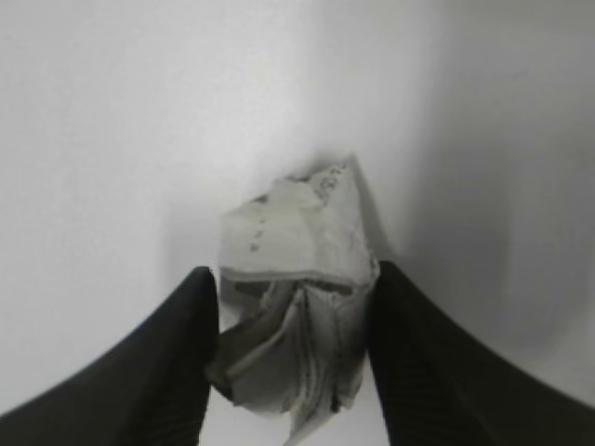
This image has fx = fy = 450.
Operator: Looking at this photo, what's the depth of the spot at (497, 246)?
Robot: 11.6 cm
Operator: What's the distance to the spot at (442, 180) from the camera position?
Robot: 11.3 cm
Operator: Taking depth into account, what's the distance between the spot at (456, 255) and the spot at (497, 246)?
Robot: 1.0 cm
